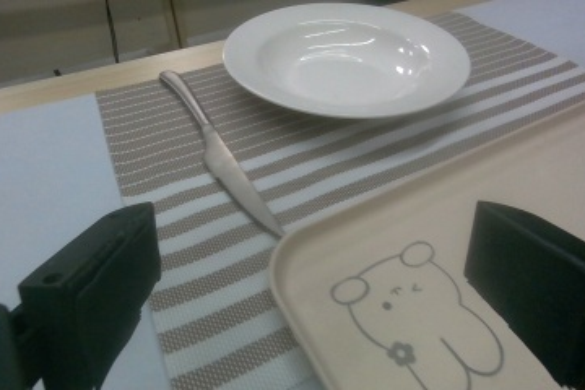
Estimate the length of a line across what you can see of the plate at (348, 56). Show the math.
Physical size ≈ 20.4 cm
Opposite edges: (223, 60), (468, 60)
Size in the image = 468 - 223 = 245 px
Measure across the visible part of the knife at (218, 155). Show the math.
Physical size ≈ 2.0 cm
Opposite edges: (206, 164), (228, 149)
Size in the image = √((228 - 206)² + (164 - 149)²) = 27 px
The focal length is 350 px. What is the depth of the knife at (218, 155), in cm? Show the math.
Depth = focal length · physical size / size in the image = 350 · 2.0 / 27 = 25.9 cm
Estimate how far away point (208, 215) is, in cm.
22.3
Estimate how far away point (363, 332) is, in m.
0.17
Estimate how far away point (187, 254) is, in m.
0.20
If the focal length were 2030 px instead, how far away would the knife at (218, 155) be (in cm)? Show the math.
Depth = focal length · physical size / size in the image = 2030 · 2.0 / 27 = 150.4 cm
